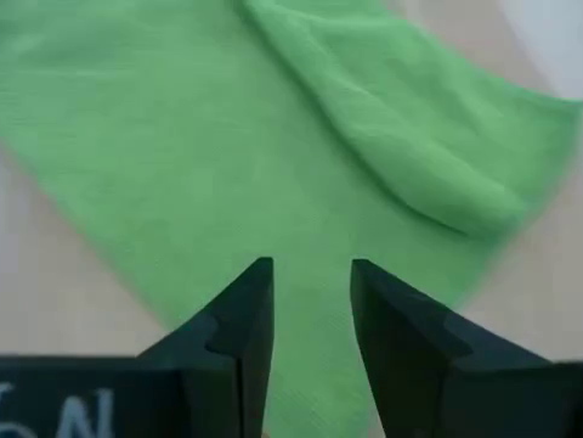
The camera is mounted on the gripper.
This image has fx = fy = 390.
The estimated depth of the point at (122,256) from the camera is 7 in.
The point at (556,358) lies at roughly 6 in from the camera.
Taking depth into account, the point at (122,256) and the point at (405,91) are 6 in apart.
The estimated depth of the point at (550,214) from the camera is 7 in.
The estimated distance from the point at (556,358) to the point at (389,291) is 4 in.
